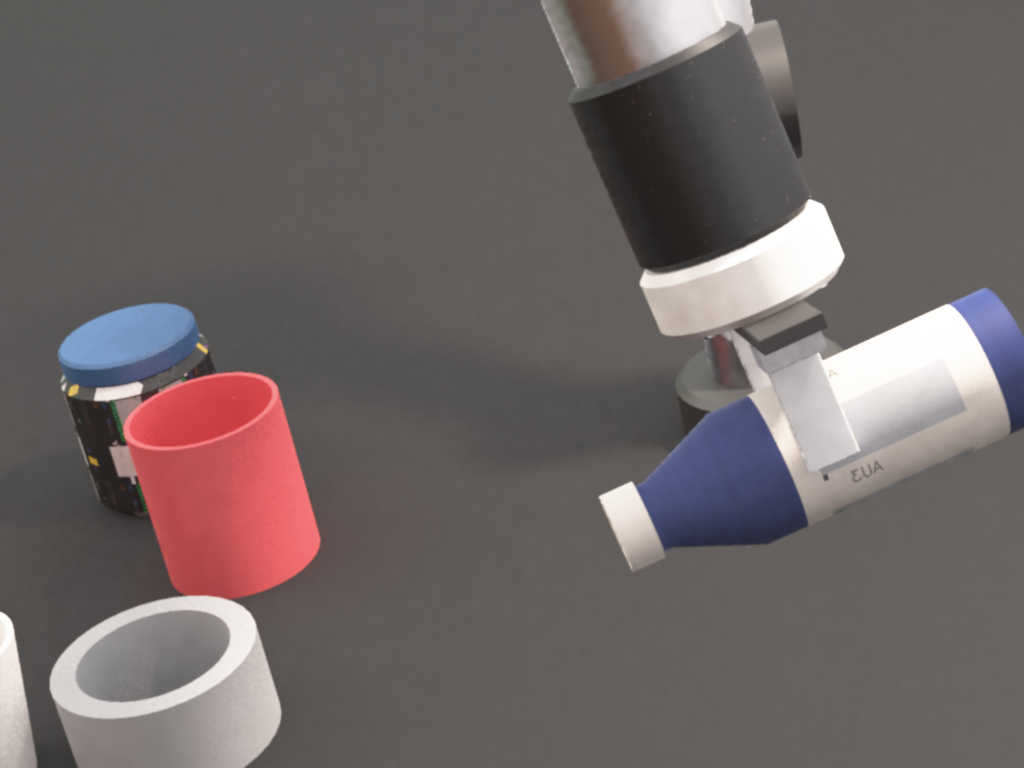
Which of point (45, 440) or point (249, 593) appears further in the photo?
point (45, 440)

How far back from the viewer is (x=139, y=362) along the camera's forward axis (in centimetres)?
124.5

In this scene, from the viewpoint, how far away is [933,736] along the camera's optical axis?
3.133 feet

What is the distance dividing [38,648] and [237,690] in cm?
19.4

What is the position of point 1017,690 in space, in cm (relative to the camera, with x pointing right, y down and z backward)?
(22.2, 13.4, -97.2)

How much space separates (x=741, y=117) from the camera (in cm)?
75.1

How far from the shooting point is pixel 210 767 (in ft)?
3.38

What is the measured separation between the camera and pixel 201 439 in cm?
123.1

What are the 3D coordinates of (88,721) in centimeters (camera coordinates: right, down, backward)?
(-19.5, 15.5, -102.0)

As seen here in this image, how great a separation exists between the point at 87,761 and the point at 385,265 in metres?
0.59

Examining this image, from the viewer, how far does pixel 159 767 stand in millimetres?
1023

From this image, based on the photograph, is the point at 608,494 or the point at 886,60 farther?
the point at 886,60

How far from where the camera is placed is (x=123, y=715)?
1.01 metres

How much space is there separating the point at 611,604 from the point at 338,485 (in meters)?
0.23

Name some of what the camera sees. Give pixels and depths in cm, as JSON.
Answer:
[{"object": "bottle", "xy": [891, 416], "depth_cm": 77.8}]

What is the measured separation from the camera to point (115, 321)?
1298mm

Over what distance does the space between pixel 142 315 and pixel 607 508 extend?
0.57 m
